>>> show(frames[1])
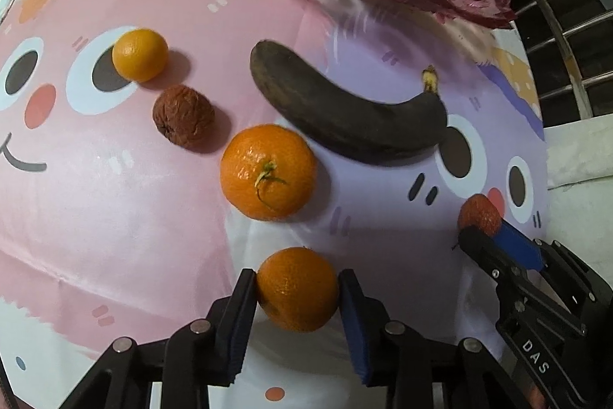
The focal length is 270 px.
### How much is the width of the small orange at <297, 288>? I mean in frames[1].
35 mm

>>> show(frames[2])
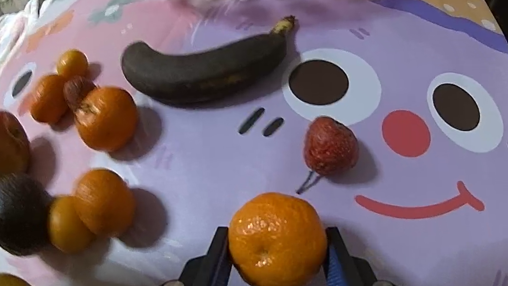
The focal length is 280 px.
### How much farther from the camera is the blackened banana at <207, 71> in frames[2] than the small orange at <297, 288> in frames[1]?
52 mm

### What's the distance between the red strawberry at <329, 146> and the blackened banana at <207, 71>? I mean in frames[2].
87 mm

